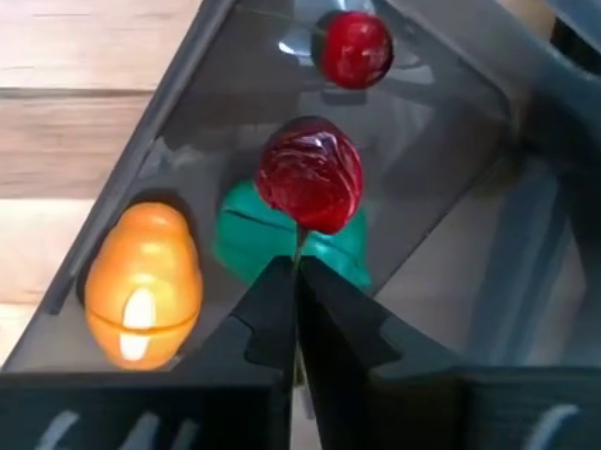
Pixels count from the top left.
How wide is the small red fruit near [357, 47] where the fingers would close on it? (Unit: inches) 0.9 inches
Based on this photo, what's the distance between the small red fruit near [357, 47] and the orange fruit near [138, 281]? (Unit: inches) 4.3 inches
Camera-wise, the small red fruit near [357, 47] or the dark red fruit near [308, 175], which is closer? the dark red fruit
